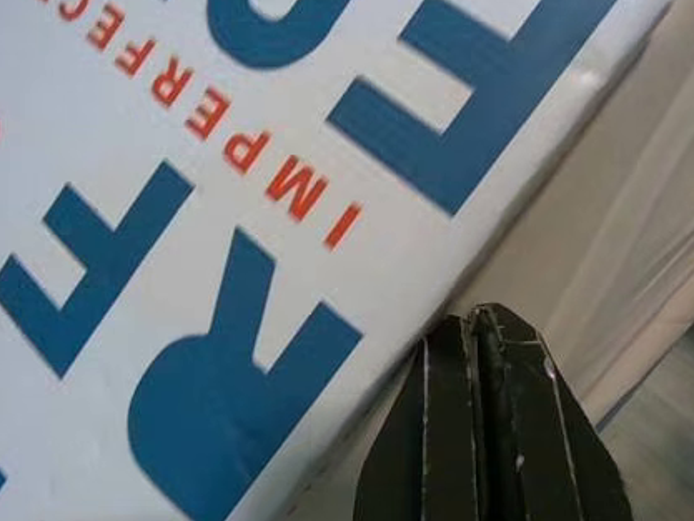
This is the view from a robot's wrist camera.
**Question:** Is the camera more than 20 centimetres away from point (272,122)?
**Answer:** No

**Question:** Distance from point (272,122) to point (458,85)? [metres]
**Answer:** 0.028 metres

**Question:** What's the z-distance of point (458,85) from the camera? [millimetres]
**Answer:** 87 millimetres

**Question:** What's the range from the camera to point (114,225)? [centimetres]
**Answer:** 10.9 centimetres

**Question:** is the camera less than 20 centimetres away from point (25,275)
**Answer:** Yes

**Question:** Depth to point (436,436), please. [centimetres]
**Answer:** 7.3 centimetres

